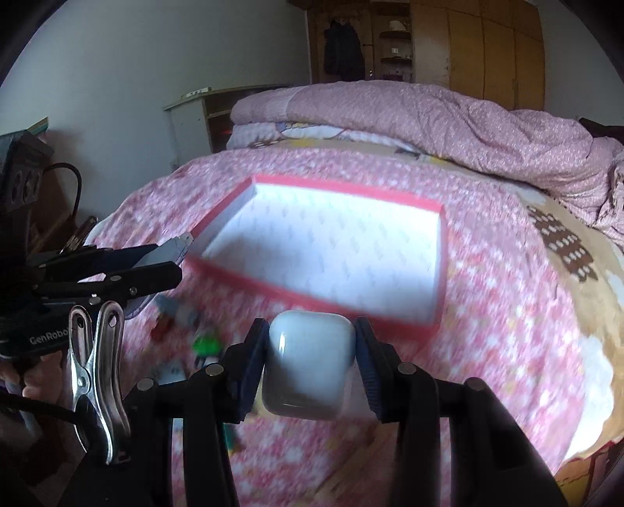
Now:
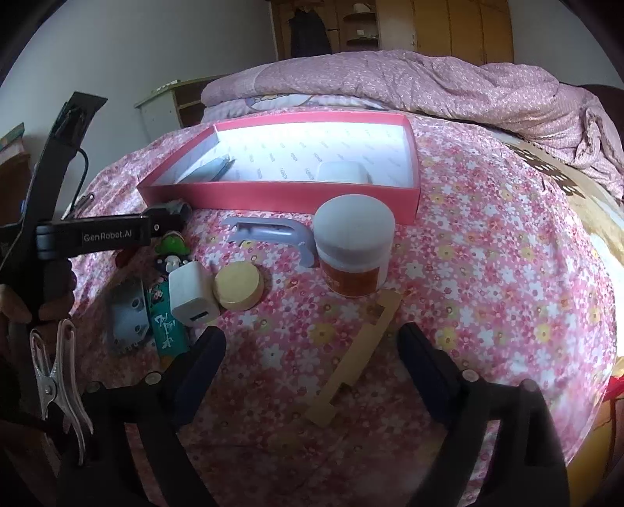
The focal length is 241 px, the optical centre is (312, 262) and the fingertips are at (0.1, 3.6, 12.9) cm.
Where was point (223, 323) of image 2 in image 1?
[257, 426]
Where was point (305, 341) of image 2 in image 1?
[319, 447]
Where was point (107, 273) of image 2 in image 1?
[142, 341]
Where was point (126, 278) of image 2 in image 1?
[165, 360]
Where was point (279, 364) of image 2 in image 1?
[300, 459]
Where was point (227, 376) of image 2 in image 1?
[261, 462]
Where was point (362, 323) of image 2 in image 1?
[360, 442]
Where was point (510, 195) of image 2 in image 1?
[516, 322]
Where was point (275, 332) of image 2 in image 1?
[298, 438]
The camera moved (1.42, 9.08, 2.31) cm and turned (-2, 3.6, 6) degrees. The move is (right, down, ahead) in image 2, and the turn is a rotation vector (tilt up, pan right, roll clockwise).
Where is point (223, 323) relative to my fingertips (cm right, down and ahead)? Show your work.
In image 1: (257, 426)
Lens distortion: too large to triangulate
Estimated depth ≈ 13.3 cm
Right of the camera ≈ -5.3 cm
Down from the camera ≈ 3.6 cm
From the fingertips = (right, down, depth) − fingertips = (-5.3, 3.6, 13.3) − (0.1, 3.6, 12.9) = (-5.4, 0.0, 0.4) cm
Would the fingertips close on that exact spot? no
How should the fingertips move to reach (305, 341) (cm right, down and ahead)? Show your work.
In image 1: (319, 447)
Lens distortion: too large to triangulate
Estimated depth ≈ 12.2 cm
Right of the camera ≈ -0.4 cm
Down from the camera ≈ 4.2 cm
From the fingertips = (right, down, depth) − fingertips = (-0.4, 4.2, 12.2) − (0.1, 3.6, 12.9) = (-0.5, 0.6, -0.7) cm
Would the fingertips close on that exact spot? yes
